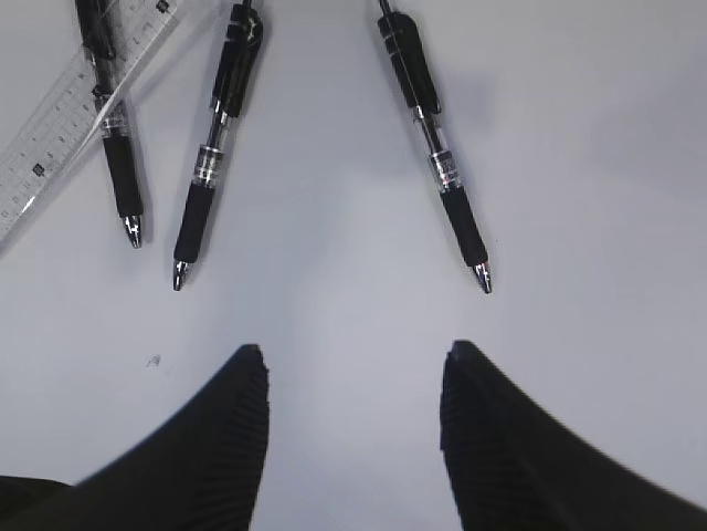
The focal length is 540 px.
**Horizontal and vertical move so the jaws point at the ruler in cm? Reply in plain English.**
The end effector points straight at the ruler after shifting 13.1cm to the left and 2.0cm up.

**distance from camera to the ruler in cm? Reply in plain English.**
The range from the camera to the ruler is 25.9cm.

